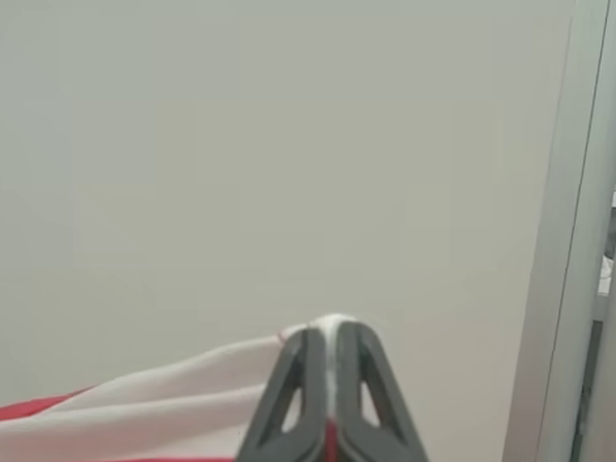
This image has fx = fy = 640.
Operator: distance from camera to the spot at (594,300)?
Robot: 13.6 inches
Operator: How far is the metal frame post at pixel (584,290) from where the picture was taken?
Robot: 13.6 inches
Operator: Which has more distance from the camera: the spot at (495,133) or the spot at (193,81)?
Robot: the spot at (193,81)
